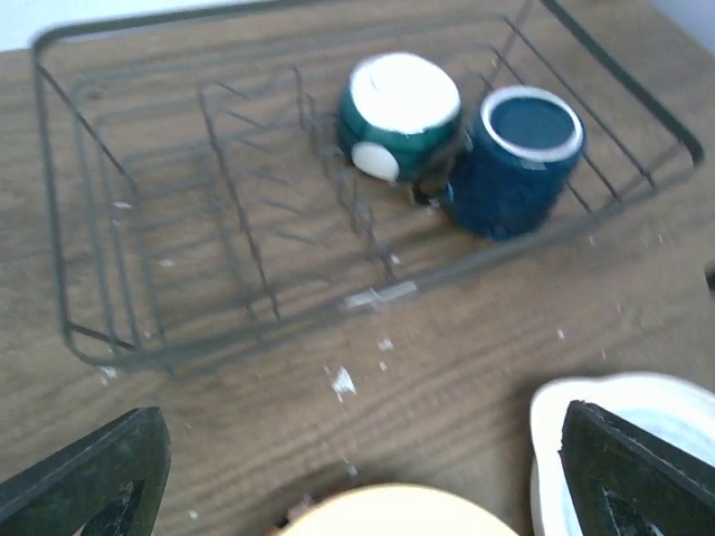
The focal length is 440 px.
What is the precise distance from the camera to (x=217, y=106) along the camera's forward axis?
0.43 m

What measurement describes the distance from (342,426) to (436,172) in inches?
7.99

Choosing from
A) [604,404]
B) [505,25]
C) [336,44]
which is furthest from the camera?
[505,25]

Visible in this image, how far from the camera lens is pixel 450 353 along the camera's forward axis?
13.00 inches

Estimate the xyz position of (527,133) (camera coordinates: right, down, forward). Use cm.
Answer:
(11.5, -9.6, 30.2)

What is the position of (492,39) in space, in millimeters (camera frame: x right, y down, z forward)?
(161, -287, 536)

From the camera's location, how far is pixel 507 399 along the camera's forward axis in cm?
31.7

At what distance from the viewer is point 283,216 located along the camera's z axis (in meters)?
0.38

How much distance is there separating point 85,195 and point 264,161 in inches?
6.04

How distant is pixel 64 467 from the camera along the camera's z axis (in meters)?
0.07

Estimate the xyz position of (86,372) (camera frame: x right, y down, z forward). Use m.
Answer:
(-0.189, 0.069, 0.297)

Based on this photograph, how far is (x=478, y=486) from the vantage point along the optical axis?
0.29m

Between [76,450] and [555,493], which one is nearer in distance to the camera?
[76,450]

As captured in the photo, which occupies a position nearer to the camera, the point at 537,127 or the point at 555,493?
the point at 555,493

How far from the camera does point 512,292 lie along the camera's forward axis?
0.36 meters

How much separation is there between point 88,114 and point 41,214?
118 millimetres

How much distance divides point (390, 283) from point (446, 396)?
98mm

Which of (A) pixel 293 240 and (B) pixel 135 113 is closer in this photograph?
(A) pixel 293 240

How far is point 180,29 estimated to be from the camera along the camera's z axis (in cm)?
48.8

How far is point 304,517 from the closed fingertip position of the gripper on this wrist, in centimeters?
18.3

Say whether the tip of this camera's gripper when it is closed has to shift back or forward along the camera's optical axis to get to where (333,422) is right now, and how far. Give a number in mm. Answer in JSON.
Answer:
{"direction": "forward", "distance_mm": 202}

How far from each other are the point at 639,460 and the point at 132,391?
30.5 cm

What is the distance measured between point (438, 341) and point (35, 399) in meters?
0.28

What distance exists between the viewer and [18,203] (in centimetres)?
35.6

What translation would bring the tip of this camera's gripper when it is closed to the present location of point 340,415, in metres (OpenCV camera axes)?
(-0.016, 0.064, 0.205)

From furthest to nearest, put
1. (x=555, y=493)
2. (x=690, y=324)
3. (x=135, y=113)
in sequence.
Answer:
(x=135, y=113)
(x=690, y=324)
(x=555, y=493)

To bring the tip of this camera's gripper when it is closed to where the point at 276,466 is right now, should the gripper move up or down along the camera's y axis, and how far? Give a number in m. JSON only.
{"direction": "down", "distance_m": 0.091}
